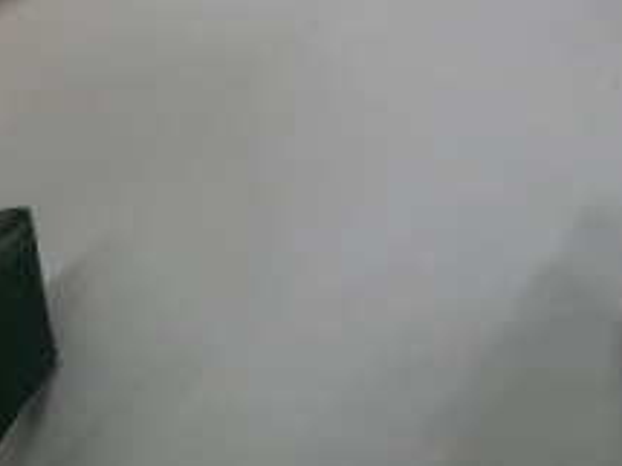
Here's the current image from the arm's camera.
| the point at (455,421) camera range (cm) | 9.2 |
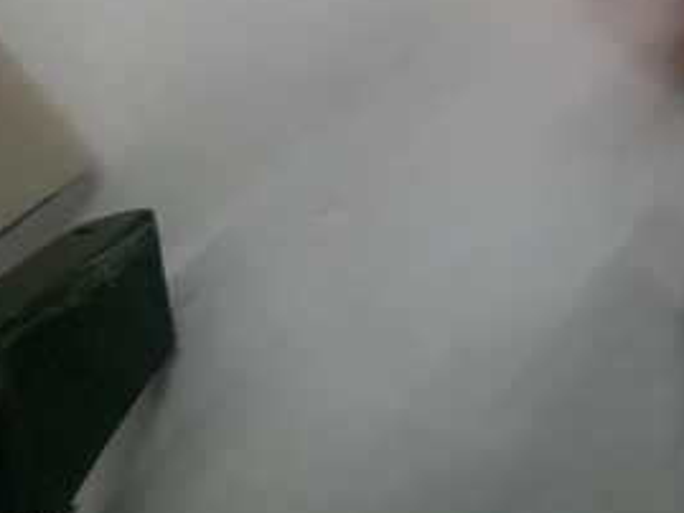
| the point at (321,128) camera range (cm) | 11.3 |
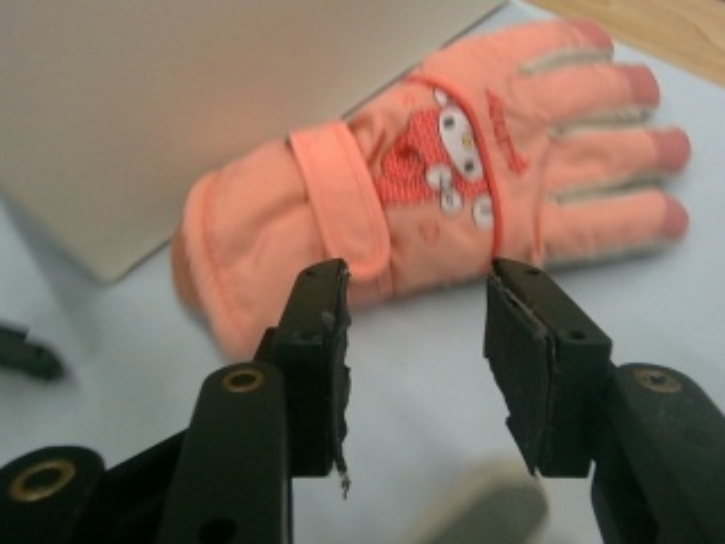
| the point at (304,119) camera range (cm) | 24.3 |
